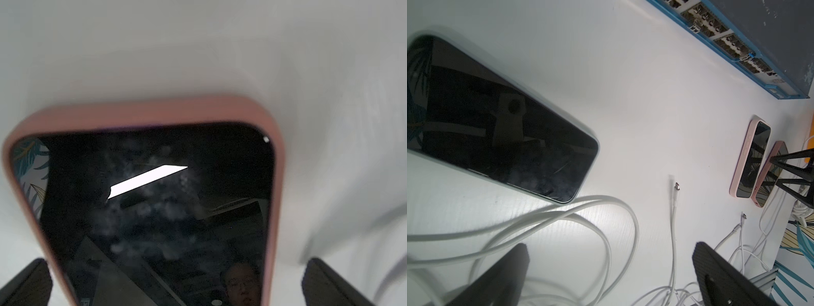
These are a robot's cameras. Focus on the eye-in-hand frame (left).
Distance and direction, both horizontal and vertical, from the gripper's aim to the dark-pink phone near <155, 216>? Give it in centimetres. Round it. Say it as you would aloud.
One centimetre left / three centimetres up.
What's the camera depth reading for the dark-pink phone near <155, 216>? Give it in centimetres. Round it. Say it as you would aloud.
Eight centimetres.
